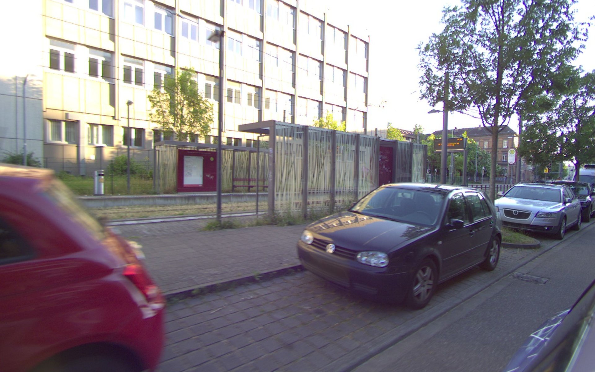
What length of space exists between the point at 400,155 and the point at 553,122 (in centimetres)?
1256

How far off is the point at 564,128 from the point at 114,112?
94.4 ft

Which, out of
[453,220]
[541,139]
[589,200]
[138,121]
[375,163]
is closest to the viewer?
[453,220]

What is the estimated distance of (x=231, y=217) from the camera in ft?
28.3

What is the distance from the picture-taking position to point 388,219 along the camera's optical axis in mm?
4218

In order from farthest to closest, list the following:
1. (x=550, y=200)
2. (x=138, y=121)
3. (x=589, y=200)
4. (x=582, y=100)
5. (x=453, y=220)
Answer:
1. (x=138, y=121)
2. (x=582, y=100)
3. (x=589, y=200)
4. (x=550, y=200)
5. (x=453, y=220)

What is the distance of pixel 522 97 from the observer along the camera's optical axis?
7.98 meters

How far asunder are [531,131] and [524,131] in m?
1.12

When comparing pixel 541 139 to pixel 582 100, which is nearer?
pixel 541 139

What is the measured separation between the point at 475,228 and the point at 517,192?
7.95m

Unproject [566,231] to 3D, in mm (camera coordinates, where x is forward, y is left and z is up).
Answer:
(9599, -8500, -1457)

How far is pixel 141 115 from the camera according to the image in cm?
2417

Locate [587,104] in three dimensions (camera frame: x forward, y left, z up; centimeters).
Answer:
(1632, -1561, 397)

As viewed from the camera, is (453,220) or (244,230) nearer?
(453,220)

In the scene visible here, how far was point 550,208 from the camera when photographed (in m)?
8.28

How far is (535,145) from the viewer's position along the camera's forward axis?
52.7 ft

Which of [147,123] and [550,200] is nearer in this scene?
[550,200]

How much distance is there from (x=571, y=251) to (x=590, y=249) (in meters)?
0.59

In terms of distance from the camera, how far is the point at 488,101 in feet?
28.4

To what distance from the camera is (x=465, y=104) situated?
8042mm

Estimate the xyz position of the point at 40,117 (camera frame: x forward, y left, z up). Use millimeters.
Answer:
(18152, 14927, 3667)

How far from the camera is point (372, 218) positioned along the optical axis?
421cm

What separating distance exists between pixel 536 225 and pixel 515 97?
11.1 ft
